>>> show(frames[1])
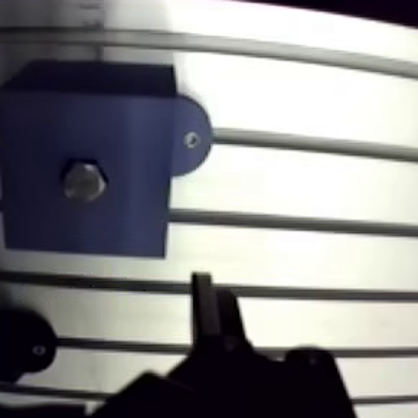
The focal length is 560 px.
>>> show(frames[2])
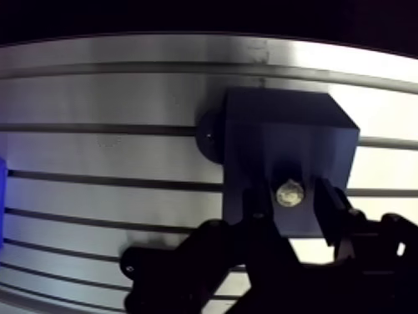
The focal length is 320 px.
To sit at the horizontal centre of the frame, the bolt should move left.
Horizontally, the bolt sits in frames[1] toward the left.
